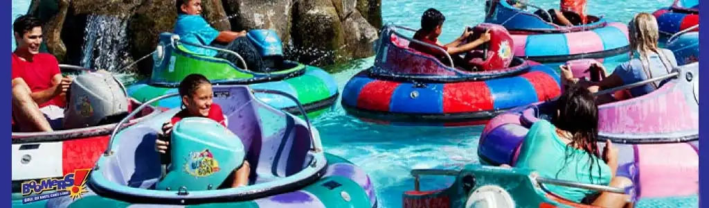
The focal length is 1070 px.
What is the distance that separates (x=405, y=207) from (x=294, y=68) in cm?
465

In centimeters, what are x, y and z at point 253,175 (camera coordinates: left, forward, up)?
(58, 607, -40)

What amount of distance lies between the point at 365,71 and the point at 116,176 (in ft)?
14.0

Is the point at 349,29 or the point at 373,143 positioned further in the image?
the point at 349,29

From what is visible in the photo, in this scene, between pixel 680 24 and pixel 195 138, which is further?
pixel 680 24

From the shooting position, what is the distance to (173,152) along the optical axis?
5137mm

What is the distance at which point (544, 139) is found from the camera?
4531 millimetres

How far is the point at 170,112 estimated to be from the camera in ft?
19.5

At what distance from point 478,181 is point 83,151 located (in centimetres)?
280

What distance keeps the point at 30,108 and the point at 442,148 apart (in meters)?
3.23

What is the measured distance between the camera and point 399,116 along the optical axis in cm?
871

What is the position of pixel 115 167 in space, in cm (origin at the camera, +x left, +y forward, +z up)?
(122, 548, -32)

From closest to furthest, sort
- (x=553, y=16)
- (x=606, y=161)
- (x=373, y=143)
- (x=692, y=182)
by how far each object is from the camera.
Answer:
1. (x=606, y=161)
2. (x=692, y=182)
3. (x=373, y=143)
4. (x=553, y=16)

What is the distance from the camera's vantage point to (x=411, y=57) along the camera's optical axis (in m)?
8.82

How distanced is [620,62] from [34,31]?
7.22 m

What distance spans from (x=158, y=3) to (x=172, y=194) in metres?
7.60

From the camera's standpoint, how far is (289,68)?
31.5 ft

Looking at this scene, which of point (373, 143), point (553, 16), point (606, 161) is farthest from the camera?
point (553, 16)

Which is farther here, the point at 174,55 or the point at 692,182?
the point at 174,55

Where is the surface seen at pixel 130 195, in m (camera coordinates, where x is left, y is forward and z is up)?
(1.01, 4.82, -0.41)

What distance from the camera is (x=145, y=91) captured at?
9.01 m

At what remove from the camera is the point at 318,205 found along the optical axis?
4.96 m

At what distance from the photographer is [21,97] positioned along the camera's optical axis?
6484 millimetres
